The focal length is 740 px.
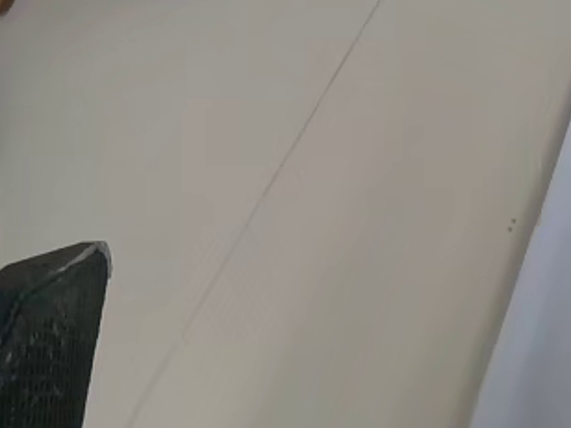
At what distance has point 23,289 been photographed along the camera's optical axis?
78 millimetres

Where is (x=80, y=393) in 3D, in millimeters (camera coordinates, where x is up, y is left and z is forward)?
(-22, 25, 90)

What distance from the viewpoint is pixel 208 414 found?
1.024ft

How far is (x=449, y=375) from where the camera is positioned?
0.906 ft

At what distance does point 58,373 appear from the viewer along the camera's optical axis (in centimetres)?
8.1

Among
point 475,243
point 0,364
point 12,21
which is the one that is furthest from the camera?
point 12,21

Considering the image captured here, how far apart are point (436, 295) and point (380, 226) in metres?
0.04

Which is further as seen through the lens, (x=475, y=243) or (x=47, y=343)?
(x=475, y=243)

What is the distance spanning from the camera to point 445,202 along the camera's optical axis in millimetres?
312

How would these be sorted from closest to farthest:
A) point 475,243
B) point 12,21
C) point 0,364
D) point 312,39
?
point 0,364 < point 475,243 < point 312,39 < point 12,21

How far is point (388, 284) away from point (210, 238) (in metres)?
0.10

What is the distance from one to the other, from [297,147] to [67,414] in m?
0.28

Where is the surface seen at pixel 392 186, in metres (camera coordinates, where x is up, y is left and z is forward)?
(0.012, -0.048, 0.328)

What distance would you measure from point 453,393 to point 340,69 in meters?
0.18

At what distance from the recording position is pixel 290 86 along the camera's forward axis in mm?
383

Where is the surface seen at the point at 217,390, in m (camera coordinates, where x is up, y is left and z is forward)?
(-0.075, 0.029, 0.316)

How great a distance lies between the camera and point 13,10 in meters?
0.54

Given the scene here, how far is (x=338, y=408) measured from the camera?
0.947 feet

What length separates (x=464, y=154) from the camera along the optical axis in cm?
31.9

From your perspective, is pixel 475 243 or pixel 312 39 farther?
pixel 312 39

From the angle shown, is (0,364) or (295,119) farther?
(295,119)

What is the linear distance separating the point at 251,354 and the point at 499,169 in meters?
0.13

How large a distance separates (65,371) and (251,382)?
23.3 cm
